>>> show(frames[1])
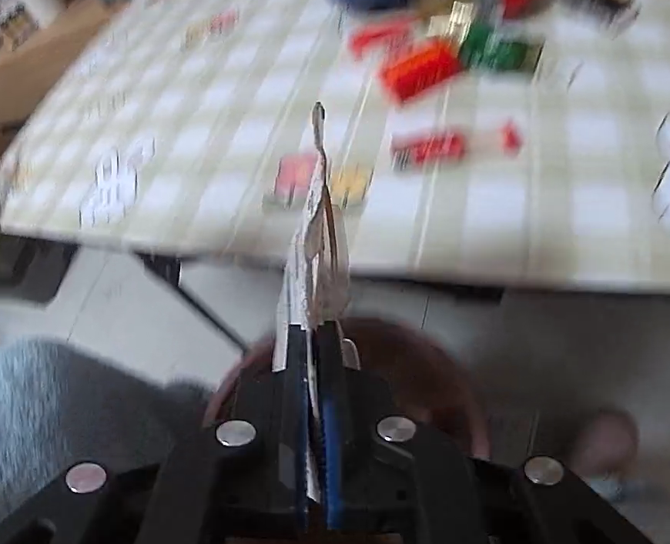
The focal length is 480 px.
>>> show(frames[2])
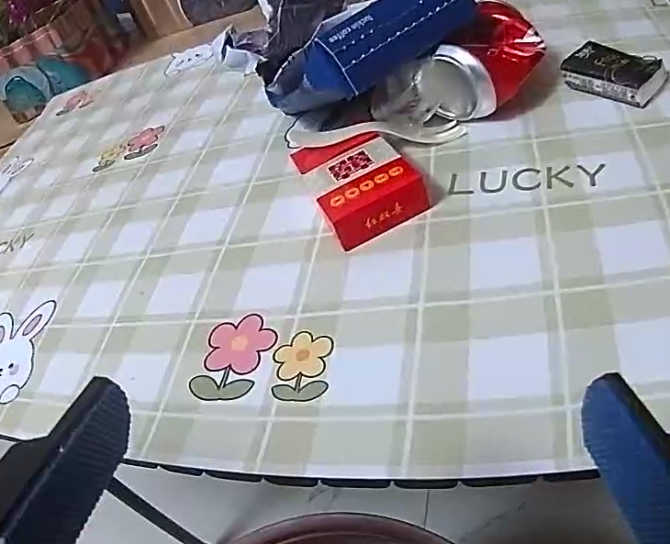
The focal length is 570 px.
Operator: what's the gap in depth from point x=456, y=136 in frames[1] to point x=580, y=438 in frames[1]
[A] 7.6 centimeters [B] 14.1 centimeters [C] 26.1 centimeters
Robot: C
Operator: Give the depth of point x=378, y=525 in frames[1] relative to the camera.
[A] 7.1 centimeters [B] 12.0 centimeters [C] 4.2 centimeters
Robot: A
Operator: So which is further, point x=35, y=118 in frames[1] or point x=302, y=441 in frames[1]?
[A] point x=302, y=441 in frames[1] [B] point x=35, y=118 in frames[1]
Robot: B
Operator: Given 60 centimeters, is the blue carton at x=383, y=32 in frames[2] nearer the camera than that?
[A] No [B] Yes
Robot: B
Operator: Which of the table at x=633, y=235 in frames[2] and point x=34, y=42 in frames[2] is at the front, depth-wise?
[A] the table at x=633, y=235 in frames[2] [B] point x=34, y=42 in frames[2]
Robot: A
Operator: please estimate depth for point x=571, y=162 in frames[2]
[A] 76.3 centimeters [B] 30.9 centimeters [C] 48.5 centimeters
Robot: B
